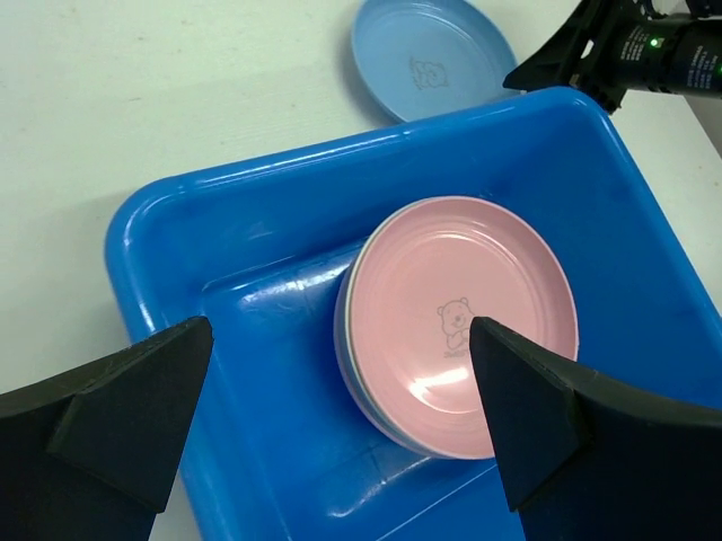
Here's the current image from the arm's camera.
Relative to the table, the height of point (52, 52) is 0 cm.
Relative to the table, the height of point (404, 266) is 6 cm.
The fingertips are 22 cm off the table.
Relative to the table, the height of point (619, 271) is 8 cm.
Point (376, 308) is 7 cm above the table.
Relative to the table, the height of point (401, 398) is 7 cm.
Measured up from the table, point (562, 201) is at 6 cm.
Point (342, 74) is 0 cm above the table.
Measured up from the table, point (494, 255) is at 6 cm.
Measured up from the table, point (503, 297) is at 6 cm.
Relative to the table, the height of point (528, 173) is 5 cm.
